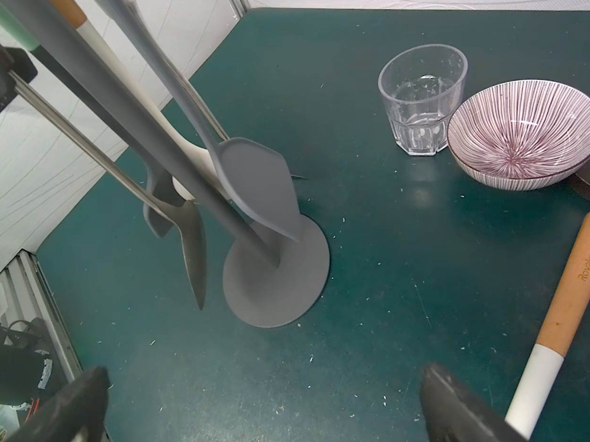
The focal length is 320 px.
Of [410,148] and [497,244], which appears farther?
[410,148]

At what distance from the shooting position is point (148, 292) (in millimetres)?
445

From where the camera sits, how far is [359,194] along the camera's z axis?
1.340ft

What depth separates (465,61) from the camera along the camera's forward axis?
0.333m

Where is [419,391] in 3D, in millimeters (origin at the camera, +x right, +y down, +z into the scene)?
(102, 133, 292)

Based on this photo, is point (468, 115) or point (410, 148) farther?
point (410, 148)

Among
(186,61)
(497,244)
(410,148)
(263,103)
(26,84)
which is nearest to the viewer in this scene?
(26,84)

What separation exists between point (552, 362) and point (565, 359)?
0.073ft

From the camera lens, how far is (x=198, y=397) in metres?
0.349

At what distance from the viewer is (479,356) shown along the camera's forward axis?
0.292 meters

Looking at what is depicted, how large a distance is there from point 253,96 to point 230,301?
1.235 feet

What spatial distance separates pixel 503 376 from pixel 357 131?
12.00 inches

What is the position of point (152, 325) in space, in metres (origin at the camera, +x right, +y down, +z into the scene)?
(-0.191, 0.129, 0.416)

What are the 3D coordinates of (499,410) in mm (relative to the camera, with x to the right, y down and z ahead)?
(154, 135, 271)

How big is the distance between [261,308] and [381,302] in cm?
13.1

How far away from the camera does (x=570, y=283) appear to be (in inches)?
11.07

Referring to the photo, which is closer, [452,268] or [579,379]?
[579,379]

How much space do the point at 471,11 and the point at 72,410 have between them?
24.89 inches

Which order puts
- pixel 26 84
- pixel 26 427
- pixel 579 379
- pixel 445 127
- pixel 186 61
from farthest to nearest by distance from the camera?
1. pixel 186 61
2. pixel 445 127
3. pixel 579 379
4. pixel 26 84
5. pixel 26 427

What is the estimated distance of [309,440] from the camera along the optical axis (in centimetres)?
29.8

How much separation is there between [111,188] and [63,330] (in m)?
0.262

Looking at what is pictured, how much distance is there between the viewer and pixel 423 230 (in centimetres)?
36.0

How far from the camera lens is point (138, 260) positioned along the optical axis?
48.4cm
